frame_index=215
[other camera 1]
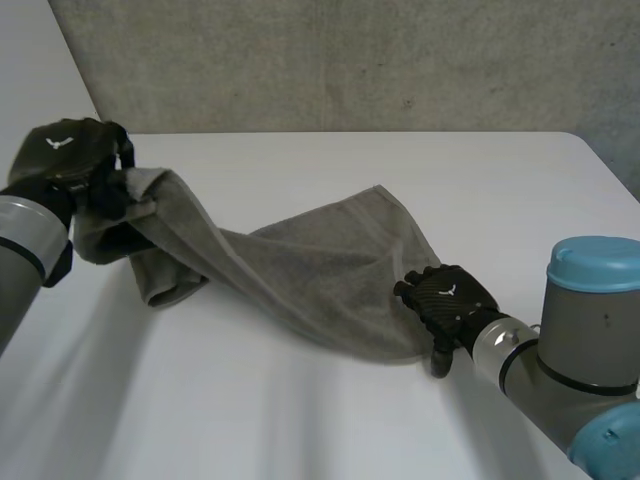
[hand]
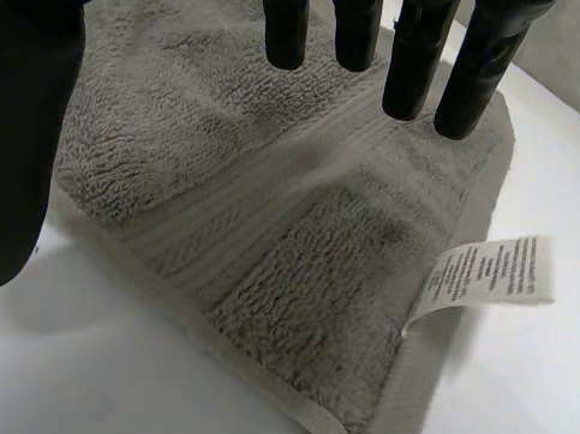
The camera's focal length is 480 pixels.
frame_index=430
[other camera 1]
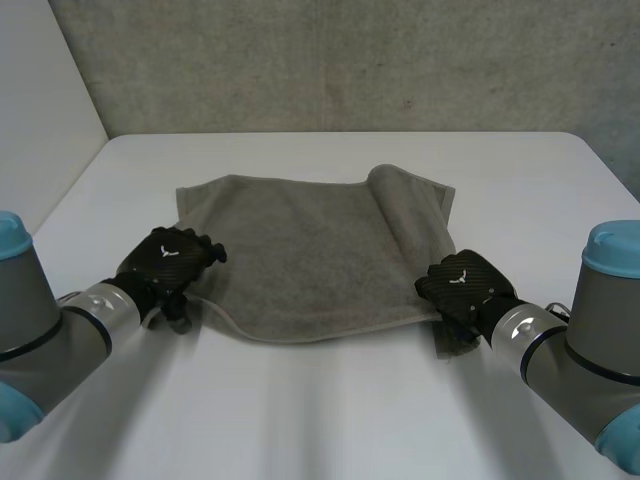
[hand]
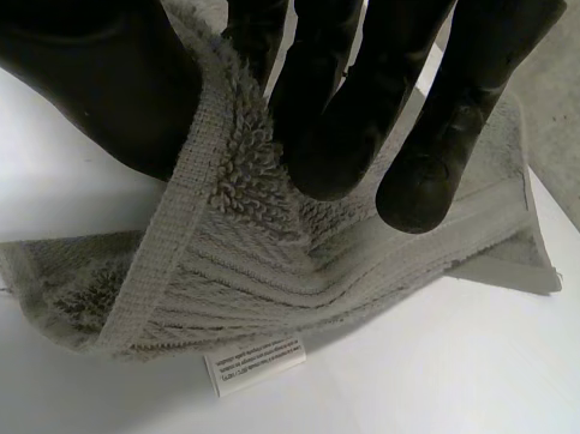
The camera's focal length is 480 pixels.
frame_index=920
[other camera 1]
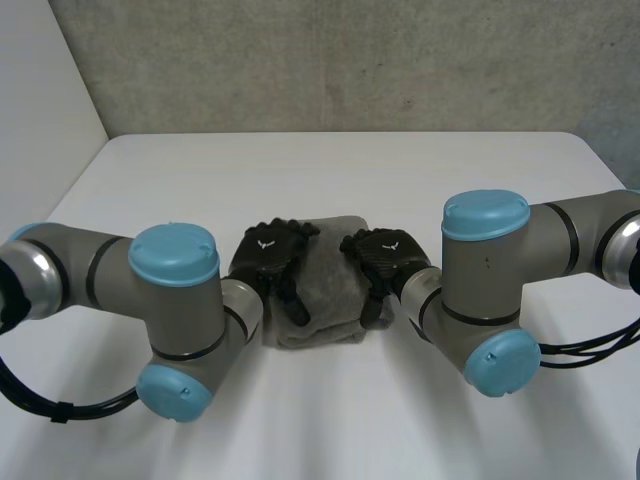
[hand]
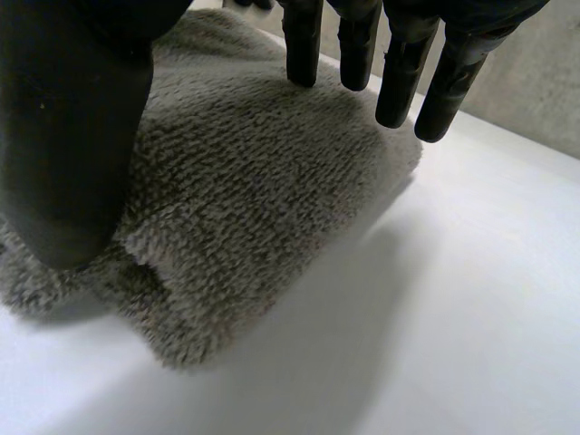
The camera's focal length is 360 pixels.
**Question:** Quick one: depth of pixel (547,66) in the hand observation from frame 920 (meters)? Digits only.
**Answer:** 0.497

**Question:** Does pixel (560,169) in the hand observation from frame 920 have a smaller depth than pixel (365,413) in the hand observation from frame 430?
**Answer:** no

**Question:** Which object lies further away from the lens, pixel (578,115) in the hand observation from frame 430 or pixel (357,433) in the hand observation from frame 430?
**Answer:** pixel (578,115) in the hand observation from frame 430

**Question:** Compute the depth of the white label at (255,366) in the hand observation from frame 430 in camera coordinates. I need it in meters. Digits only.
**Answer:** 0.170

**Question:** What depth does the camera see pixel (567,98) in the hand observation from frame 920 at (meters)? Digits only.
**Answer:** 0.493

